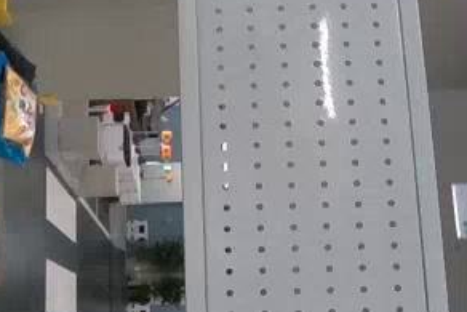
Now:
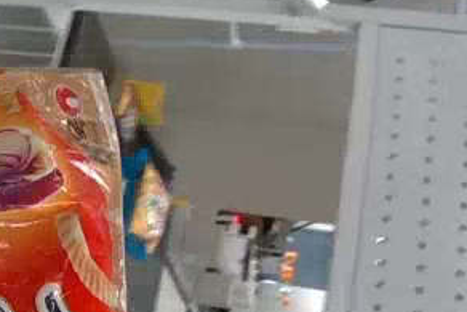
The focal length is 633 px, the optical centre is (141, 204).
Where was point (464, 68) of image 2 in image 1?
out of view
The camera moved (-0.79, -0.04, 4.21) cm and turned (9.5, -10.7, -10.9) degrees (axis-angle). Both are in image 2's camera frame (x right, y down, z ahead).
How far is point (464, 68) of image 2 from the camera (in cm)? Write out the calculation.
Match in image 1: out of view, so can't triangulate
Depth: about 46.5 cm
